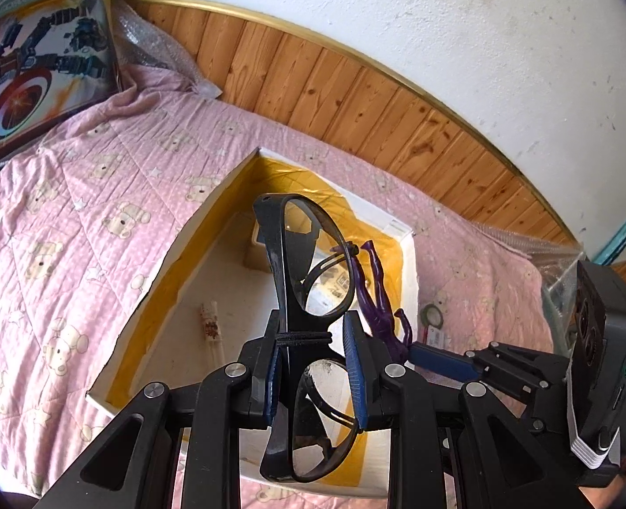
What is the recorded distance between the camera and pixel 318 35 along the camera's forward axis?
426 mm

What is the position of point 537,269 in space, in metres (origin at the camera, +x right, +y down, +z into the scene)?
(0.843, 0.062, 0.766)

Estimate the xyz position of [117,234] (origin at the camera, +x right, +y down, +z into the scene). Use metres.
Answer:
(-0.250, -0.024, 0.283)

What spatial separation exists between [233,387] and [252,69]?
2.068 feet

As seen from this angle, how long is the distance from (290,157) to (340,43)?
10.83 inches

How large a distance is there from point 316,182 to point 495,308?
1.749 ft

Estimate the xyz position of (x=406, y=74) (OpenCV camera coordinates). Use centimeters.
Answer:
(20.3, -38.6, 46.8)

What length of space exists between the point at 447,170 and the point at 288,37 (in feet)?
1.642

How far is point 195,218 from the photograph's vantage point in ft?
0.730

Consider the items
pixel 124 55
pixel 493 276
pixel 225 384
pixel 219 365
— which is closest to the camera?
pixel 225 384

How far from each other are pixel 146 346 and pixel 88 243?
0.169 meters

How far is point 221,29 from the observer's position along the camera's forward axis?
1.372 ft

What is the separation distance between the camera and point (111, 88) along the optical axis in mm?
357

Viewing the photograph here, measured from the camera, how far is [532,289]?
703mm

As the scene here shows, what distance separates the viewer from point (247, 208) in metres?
0.375

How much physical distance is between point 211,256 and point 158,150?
231 mm

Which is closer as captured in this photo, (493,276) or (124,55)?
(124,55)

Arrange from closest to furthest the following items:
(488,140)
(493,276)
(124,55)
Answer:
(124,55)
(488,140)
(493,276)

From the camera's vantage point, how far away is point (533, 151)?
0.515 metres

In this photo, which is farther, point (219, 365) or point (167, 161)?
point (167, 161)

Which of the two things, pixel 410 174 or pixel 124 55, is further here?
pixel 410 174

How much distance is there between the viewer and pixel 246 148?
0.479 m

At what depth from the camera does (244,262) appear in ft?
1.114
